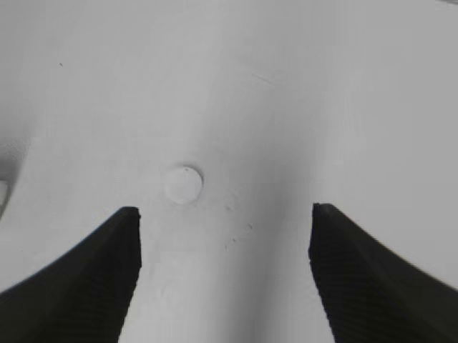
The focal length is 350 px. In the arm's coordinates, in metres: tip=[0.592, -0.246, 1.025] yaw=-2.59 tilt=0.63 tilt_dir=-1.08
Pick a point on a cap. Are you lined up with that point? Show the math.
Cap: pixel (184, 184)
Going straight down, the gripper lands at: (213, 230)
Error right in the image ≈ -0.030 m
Error up in the image ≈ 0.047 m
Image right, in the arm's axes = (cos(yaw), sin(yaw)) = (cos(-2.59), sin(-2.59)) = (-0.852, -0.524)
Image up, in the arm's axes = (-sin(yaw), cos(yaw)) = (0.524, -0.852)
Move = error right × image right + error up × image up = -0.030 × (-0.852, -0.524) + 0.047 × (0.524, -0.852) = (0.050, -0.024) m
Goal = tip + move = (0.592, -0.246) + (0.050, -0.024) = (0.642, -0.270) m
Distance to move = √(0.050² + (-0.024)²) = 0.055 m
Lined up (within 0.02 m)? 0.055 ≥ 0.02, so no
